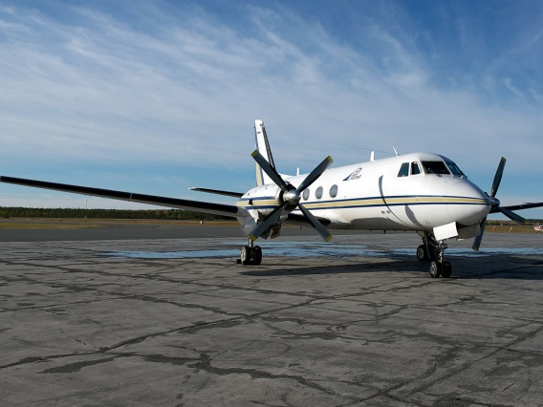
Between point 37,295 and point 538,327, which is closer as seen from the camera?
point 538,327

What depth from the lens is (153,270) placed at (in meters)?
15.5

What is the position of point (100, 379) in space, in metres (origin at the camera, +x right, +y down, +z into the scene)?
(-1.68, 1.74, 4.98)

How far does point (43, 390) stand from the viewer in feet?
15.3

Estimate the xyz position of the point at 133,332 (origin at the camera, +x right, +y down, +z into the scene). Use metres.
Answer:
(-1.95, 1.82, 7.14)

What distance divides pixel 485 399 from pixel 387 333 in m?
2.66

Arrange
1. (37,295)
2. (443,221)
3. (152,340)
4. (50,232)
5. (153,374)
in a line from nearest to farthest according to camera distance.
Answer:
(153,374)
(152,340)
(37,295)
(443,221)
(50,232)

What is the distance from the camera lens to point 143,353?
5976mm

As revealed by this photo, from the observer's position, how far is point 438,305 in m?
9.76

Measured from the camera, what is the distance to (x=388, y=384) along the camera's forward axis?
491 centimetres

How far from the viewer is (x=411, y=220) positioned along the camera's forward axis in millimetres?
15101

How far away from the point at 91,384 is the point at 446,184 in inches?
458

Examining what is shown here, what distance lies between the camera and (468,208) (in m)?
13.3

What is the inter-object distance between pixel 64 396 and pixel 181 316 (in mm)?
3765

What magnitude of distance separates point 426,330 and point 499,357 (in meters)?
1.57

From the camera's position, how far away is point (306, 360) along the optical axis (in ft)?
18.8

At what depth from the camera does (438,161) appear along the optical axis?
49.6 feet

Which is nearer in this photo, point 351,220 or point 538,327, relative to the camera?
point 538,327

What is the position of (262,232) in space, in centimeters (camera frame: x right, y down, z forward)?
(-29, 94, 1621)

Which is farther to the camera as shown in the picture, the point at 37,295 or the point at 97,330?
the point at 37,295

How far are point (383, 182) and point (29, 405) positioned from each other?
1323cm

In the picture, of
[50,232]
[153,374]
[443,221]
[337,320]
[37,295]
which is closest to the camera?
[153,374]

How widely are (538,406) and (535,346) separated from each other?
2440mm
